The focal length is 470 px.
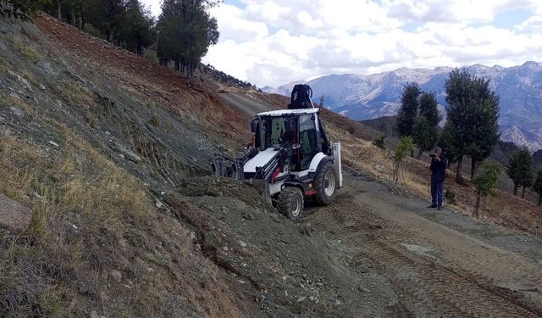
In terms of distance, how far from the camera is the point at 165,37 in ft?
120

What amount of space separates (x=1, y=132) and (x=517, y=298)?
25.9ft

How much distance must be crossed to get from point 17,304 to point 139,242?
1.90 meters

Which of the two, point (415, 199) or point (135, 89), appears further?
point (135, 89)

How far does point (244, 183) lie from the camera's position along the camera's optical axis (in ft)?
34.3

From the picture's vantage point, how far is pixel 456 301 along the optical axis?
7320mm

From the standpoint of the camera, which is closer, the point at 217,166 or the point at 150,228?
the point at 150,228

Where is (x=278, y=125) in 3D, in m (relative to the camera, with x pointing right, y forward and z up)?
(0.20, 12.73, 0.93)

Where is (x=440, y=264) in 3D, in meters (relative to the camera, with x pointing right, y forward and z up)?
(3.24, 8.90, -2.01)

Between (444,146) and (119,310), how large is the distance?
129ft

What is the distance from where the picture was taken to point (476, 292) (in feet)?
25.0

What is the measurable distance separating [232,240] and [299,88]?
9139 mm

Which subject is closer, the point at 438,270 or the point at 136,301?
the point at 136,301

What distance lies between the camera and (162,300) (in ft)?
14.1

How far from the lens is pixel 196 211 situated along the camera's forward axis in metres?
7.47

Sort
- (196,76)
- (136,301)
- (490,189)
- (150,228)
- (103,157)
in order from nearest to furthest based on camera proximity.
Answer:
(136,301), (150,228), (103,157), (490,189), (196,76)

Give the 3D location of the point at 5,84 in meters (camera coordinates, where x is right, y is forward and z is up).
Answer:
(-4.99, 8.77, 1.40)

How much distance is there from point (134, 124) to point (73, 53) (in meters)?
11.0

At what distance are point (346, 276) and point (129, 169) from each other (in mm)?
4487

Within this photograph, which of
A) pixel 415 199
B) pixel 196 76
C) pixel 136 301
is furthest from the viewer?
pixel 196 76

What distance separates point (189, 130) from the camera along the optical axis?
18.7 meters

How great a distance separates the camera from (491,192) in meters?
20.4

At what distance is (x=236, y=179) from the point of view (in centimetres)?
1105
